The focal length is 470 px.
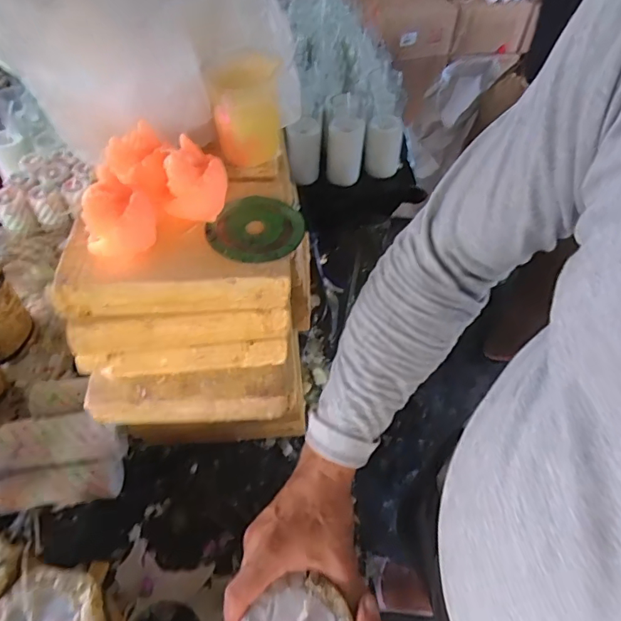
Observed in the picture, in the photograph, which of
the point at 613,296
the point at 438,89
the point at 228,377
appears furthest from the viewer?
the point at 438,89

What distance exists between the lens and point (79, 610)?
0.38 m

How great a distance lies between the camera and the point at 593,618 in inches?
8.45

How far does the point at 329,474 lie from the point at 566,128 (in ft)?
1.06

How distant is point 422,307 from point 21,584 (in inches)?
15.92

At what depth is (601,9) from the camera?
226 millimetres

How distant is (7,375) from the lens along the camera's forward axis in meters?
0.65

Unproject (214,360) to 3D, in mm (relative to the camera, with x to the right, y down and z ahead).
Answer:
(-98, 50, 476)

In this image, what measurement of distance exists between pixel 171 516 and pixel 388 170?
778 millimetres

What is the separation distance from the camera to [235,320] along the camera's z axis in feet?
1.45

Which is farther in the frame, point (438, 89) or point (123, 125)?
point (438, 89)

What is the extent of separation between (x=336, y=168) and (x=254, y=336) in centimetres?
60.7

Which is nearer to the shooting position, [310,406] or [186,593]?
[186,593]

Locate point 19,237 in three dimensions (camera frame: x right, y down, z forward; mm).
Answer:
(-489, -122, 750)

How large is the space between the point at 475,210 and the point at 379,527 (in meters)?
1.10

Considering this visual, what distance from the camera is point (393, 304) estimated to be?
42.1cm

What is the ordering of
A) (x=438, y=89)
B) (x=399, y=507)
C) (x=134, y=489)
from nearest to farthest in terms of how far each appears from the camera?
(x=134, y=489), (x=399, y=507), (x=438, y=89)

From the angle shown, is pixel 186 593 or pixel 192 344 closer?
pixel 192 344

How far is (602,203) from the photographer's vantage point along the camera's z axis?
0.753 ft

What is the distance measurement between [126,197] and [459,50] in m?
2.25

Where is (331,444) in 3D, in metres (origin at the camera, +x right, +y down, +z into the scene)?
(0.018, 0.119, 0.435)

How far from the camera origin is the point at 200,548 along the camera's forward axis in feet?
1.80

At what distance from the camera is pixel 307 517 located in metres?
0.42
